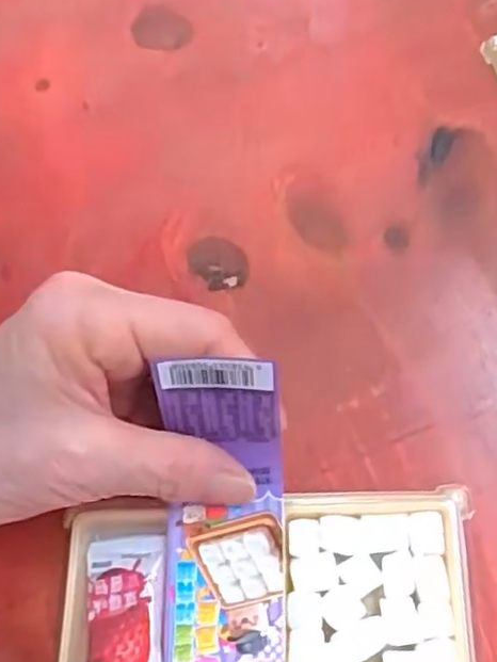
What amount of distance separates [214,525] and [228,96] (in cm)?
18.8

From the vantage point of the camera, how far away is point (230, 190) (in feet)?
0.944

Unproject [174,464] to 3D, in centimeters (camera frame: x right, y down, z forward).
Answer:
(-2.2, 4.0, 20.5)

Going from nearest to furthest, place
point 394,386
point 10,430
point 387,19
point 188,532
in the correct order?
point 10,430
point 188,532
point 394,386
point 387,19

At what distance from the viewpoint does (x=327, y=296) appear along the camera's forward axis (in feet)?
0.866

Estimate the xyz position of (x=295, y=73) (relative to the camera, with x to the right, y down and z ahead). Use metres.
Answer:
(0.022, -0.114, 0.308)

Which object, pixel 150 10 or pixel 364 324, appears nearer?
pixel 364 324

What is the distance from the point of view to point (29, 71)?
1.063 feet

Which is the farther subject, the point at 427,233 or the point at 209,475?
the point at 427,233

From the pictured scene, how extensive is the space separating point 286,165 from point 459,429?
132 mm

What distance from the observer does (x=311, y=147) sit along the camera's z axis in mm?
292

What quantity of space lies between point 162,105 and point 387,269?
0.125 meters

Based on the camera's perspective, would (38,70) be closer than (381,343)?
No

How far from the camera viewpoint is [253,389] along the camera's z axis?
0.670 feet

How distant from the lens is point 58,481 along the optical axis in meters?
0.194

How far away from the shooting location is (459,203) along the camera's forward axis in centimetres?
27.3

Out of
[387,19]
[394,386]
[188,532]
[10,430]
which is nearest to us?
[10,430]

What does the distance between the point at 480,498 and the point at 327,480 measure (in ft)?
0.178

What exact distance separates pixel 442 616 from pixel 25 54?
0.969ft

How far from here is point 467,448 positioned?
23.4 cm

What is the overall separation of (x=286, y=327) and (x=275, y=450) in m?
0.058

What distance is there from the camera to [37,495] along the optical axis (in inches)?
7.67

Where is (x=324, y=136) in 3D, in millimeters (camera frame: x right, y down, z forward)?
(33, -82, 292)
